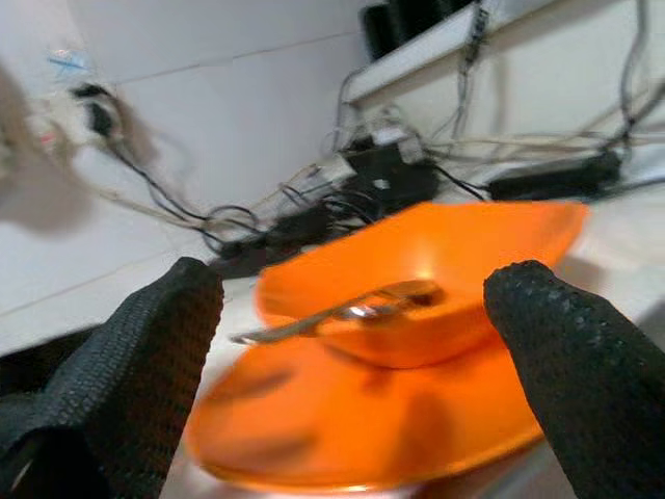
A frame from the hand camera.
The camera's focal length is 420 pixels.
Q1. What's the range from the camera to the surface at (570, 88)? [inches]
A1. 18.7 in.

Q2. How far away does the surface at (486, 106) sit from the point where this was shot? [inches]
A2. 23.0 in.

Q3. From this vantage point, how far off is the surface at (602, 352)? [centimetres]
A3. 6.3 cm.

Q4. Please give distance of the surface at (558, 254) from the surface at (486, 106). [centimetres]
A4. 45.4 cm.

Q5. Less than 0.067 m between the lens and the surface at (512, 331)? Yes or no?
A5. No.

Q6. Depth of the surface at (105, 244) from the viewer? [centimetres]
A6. 68.3 cm.

